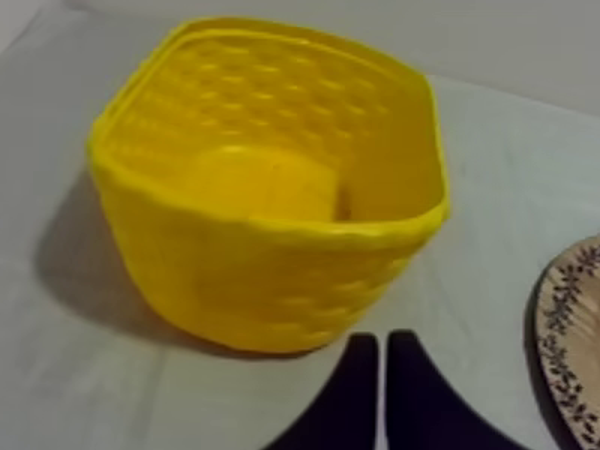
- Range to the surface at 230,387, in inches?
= 12.5
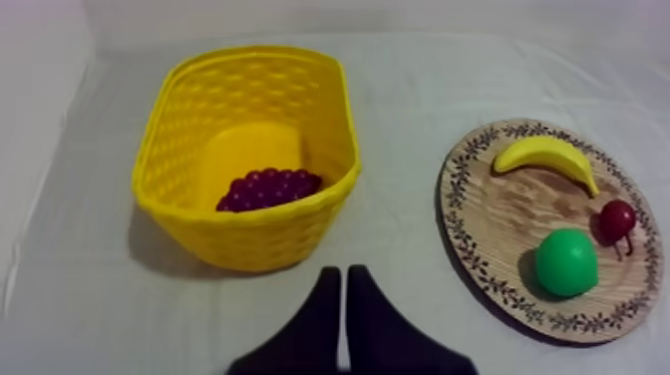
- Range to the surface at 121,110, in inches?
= 20.2
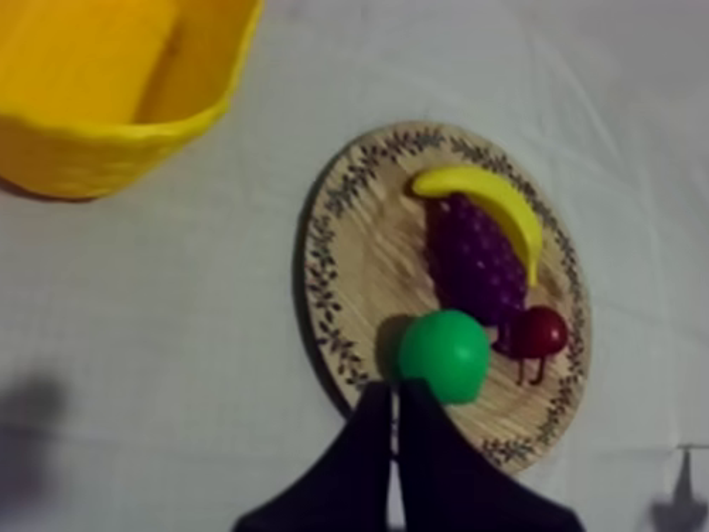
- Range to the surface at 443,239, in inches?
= 17.9
